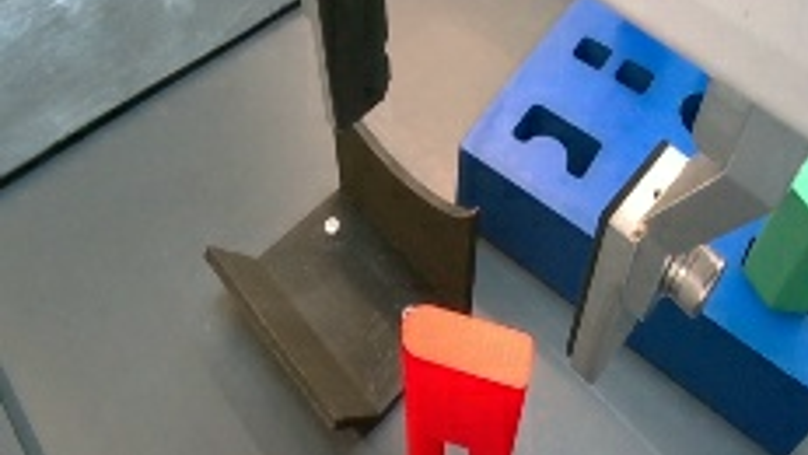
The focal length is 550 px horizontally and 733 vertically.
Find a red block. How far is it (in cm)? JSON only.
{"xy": [466, 379], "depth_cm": 21.4}
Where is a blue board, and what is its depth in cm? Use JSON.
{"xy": [592, 103], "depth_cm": 36.2}
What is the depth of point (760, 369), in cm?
28.1
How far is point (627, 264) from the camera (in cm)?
11.3
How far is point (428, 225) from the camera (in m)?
0.317
